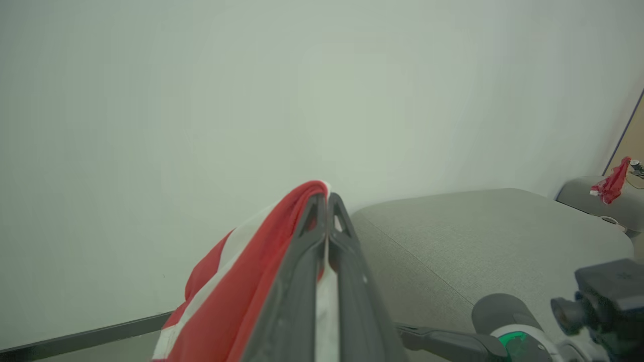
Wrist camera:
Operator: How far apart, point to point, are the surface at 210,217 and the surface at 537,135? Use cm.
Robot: Close to 149.0cm.
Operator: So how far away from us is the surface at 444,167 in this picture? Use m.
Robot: 0.933m, roughly.
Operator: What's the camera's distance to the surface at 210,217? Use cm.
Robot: It's 59.1cm away.
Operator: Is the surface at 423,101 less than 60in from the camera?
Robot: yes
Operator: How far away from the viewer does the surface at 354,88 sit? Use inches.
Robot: Roughly 24.9in.
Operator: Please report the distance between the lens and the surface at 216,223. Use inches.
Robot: 23.8in from the camera.
